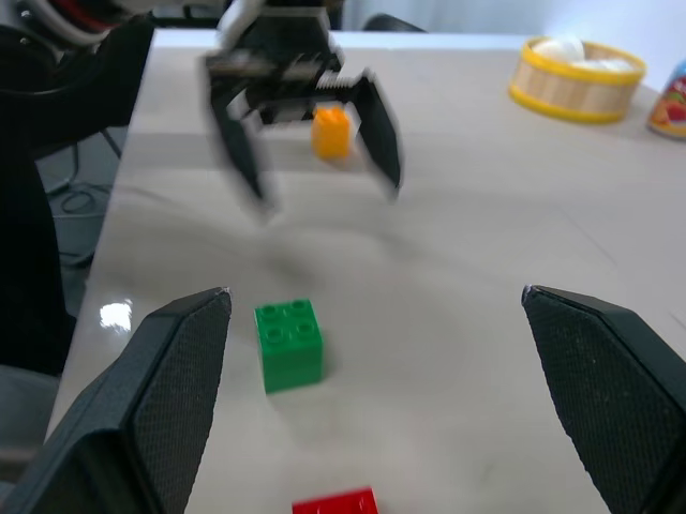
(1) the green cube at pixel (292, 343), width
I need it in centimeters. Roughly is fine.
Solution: About 3 centimeters
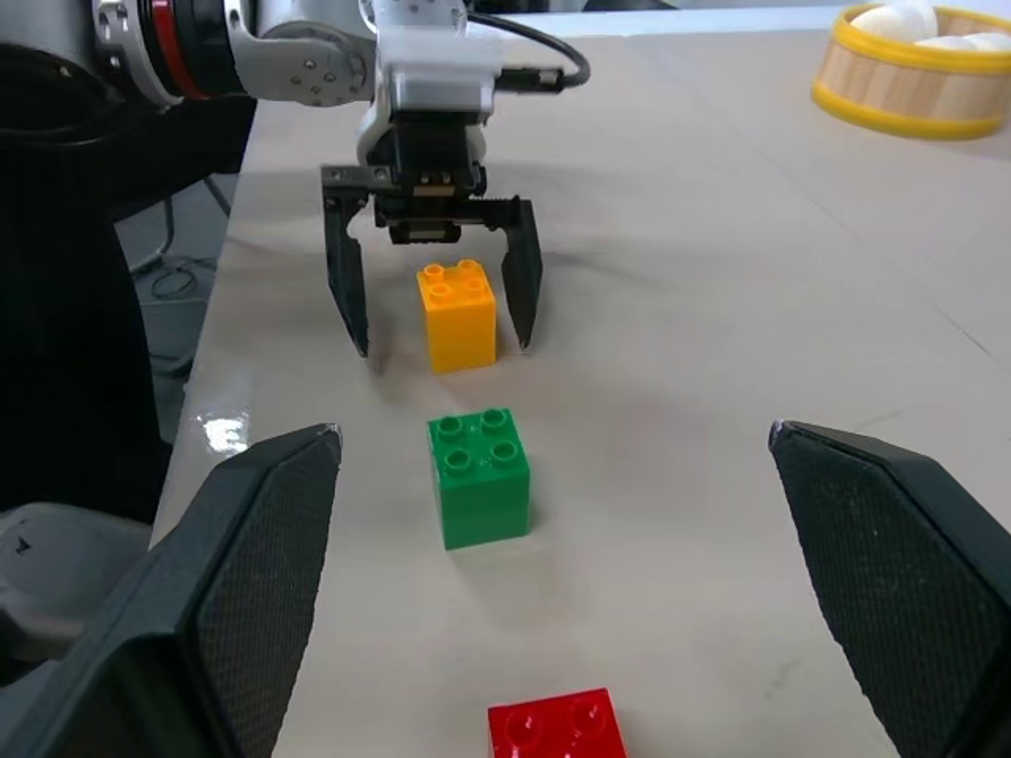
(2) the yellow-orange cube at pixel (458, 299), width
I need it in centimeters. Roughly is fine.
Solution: About 3 centimeters
